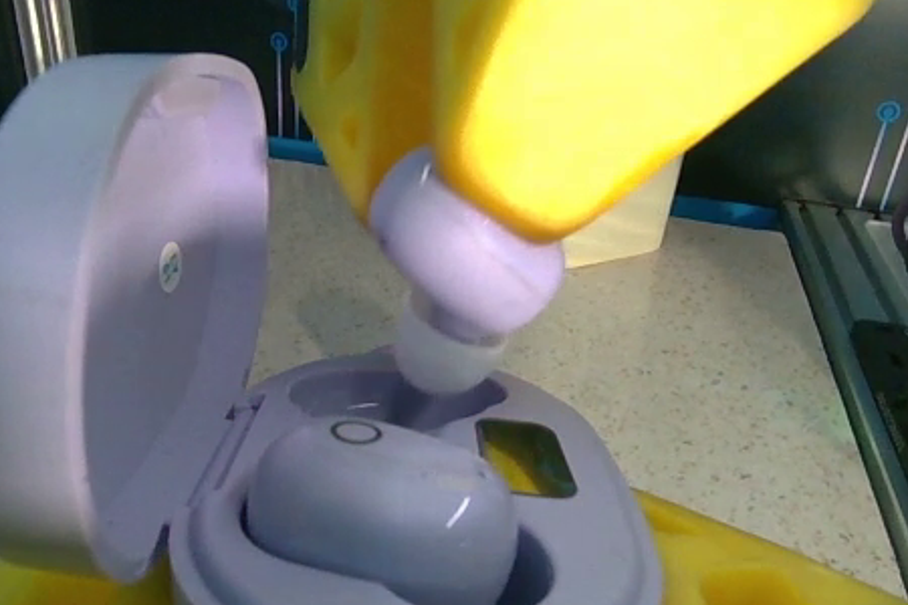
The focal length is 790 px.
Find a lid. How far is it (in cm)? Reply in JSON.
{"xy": [51, 303], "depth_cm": 4.3}
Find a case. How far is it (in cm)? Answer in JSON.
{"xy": [109, 430], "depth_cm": 6.1}
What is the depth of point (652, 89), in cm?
6.8
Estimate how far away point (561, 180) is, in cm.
6.9
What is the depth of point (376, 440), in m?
0.060
